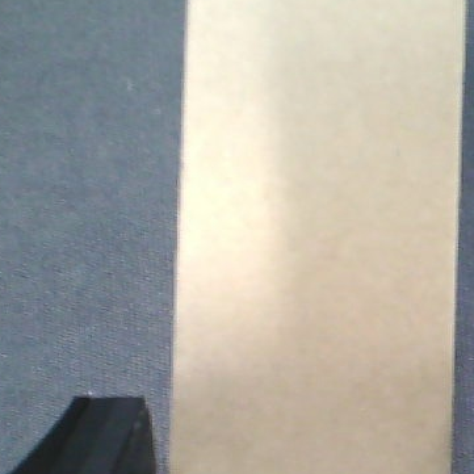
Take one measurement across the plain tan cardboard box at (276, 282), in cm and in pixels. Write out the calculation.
Physical size ≈ 5.4 cm
Edges: (177, 279), (453, 288)
Apparent size = √((453 − 177)² + (288 − 279)²) = 276 px
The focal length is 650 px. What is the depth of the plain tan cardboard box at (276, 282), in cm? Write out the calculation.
Depth = focal length × physical size / apparent size = 650 × 5.4 / 276 = 12.7 cm
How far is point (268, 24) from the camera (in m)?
0.129
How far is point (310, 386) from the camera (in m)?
0.126
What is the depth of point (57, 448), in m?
0.091
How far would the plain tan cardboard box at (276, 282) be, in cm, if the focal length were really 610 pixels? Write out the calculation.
Depth = focal length × physical size / apparent size = 610 × 5.4 / 276 = 11.9 cm
